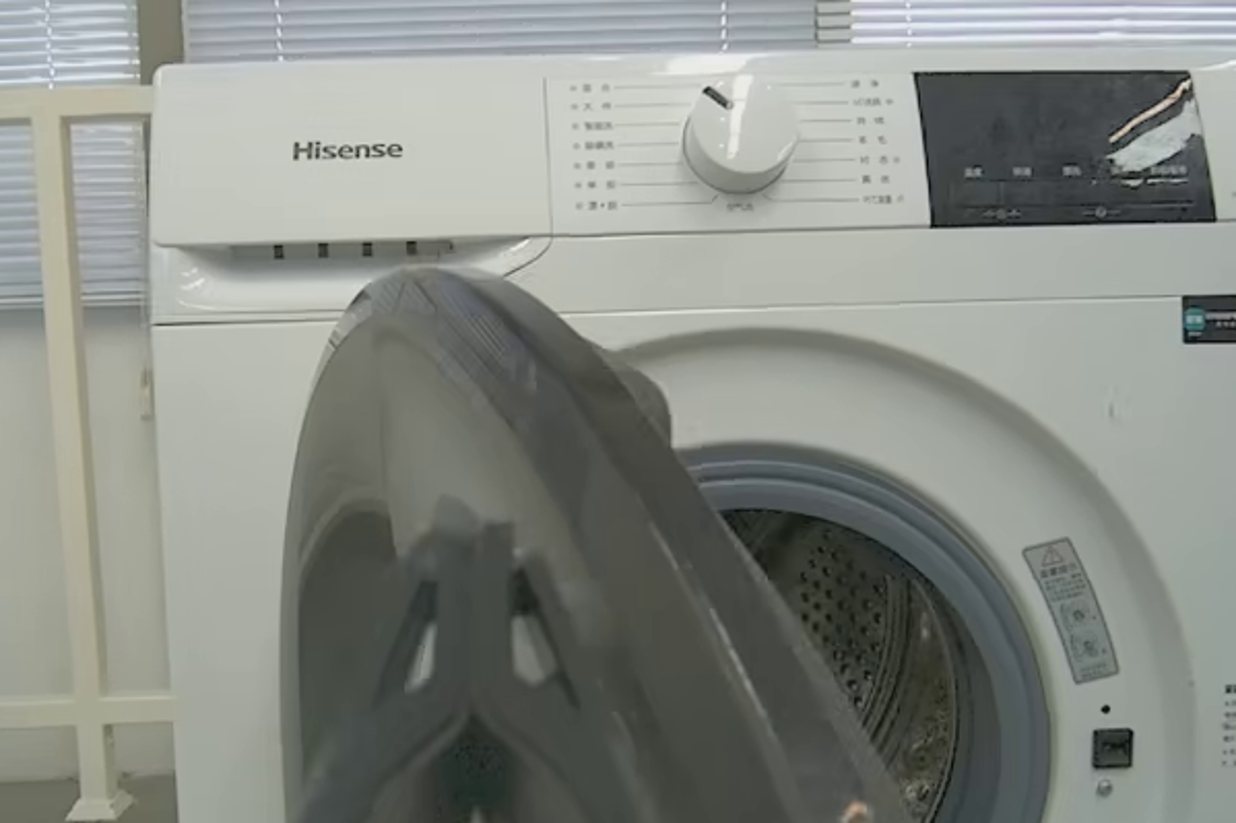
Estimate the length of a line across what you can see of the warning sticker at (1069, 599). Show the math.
True span ≈ 7.7 cm
Endpoints: (1047, 542), (1100, 676)
Span in the image = √((1100 - 1047)² + (676 - 542)²) = 144 px
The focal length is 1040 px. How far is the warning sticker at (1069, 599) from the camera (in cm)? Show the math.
Depth = focal length × true span / span in the image = 1040 × 7.7 / 144 = 55.6 cm
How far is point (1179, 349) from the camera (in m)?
0.506
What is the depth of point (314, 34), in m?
1.312
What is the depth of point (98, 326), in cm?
126.0
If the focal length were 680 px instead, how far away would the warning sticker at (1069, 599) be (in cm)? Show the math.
Depth = focal length × true span / span in the image = 680 × 7.7 / 144 = 36.4 cm
